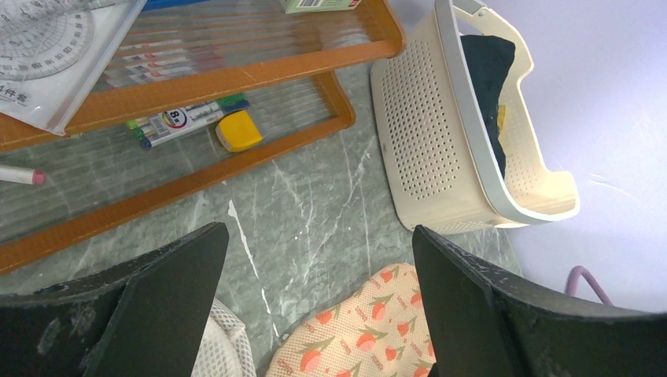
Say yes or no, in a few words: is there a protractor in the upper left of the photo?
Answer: Yes, there is.
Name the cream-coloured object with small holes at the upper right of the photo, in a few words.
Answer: a plastic basket
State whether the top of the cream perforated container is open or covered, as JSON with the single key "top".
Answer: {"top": "open"}
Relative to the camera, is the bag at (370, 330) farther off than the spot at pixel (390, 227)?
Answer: no
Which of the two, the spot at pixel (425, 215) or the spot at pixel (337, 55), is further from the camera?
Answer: the spot at pixel (425, 215)
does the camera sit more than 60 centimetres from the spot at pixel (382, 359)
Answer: no
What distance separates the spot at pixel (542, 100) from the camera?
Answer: 71.4 centimetres
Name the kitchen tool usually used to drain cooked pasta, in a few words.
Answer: a colander
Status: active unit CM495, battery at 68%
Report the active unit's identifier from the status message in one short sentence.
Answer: The active unit is CM495.
